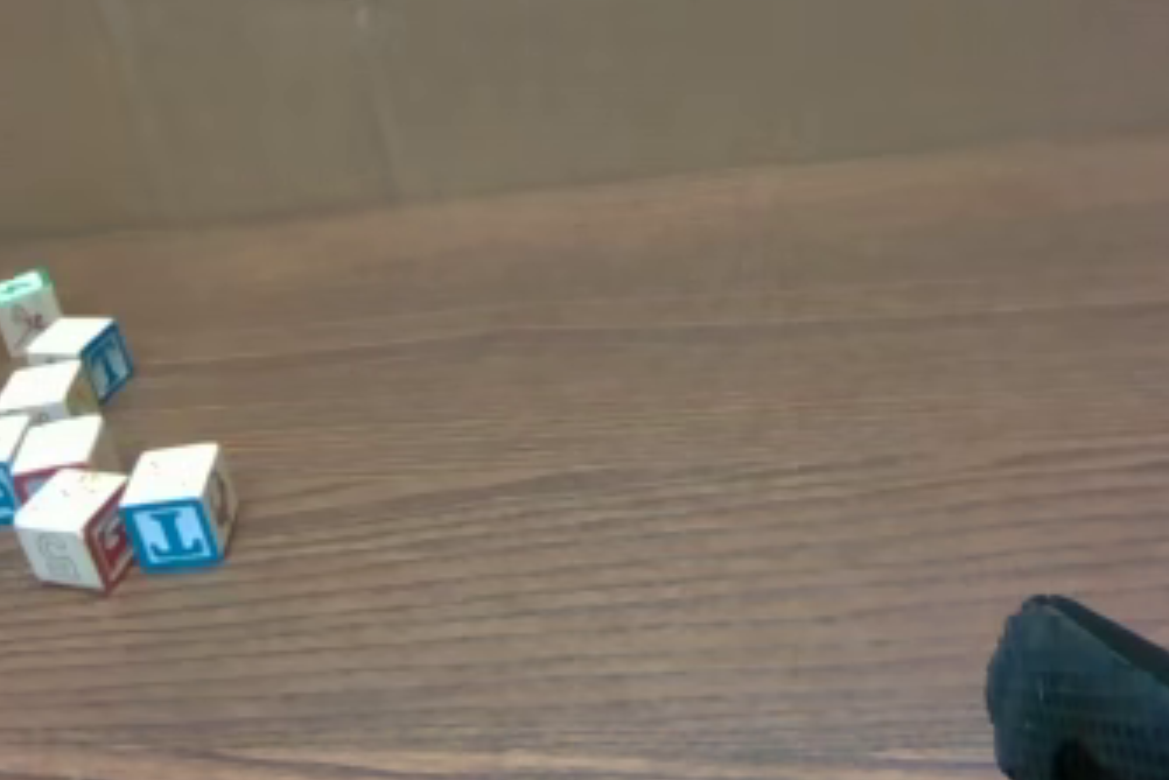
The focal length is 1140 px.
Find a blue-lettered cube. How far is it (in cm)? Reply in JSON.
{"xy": [176, 501], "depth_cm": 38.5}
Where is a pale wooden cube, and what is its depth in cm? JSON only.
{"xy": [68, 519], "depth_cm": 38.6}
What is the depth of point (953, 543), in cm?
34.1
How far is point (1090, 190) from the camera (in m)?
0.522
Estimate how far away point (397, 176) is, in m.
0.654
